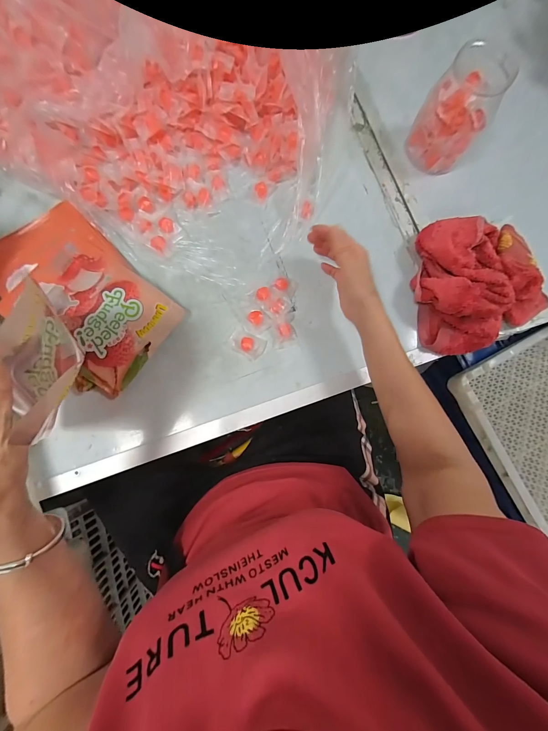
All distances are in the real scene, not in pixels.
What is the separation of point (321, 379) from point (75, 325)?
357 millimetres

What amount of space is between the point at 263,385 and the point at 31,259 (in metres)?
0.389

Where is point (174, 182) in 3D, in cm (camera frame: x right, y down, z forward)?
(-15.2, -28.0, 44.8)

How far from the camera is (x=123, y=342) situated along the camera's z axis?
411 mm

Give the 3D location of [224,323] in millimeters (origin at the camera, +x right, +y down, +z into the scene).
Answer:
(-76, -64, 446)

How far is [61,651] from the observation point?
242mm

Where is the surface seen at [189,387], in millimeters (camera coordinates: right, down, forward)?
(-123, 32, 427)

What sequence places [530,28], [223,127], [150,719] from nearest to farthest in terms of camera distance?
[150,719] < [223,127] < [530,28]

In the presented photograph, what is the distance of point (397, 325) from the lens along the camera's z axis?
1.521ft

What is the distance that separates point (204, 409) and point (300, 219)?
0.332 metres

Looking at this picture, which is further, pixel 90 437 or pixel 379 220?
pixel 379 220

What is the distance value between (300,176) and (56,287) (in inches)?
15.71

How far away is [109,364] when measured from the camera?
1.339 ft

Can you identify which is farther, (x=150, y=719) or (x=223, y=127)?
(x=223, y=127)

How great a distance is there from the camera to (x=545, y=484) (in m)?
0.627

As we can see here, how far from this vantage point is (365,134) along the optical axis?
0.506m

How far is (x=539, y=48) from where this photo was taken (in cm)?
54.0

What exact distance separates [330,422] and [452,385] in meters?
0.322

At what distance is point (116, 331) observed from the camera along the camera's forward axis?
16.07 inches

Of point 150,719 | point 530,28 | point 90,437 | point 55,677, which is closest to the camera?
point 150,719

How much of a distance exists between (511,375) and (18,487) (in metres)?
0.850

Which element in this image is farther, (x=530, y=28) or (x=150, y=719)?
(x=530, y=28)

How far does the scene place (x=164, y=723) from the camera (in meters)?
0.166
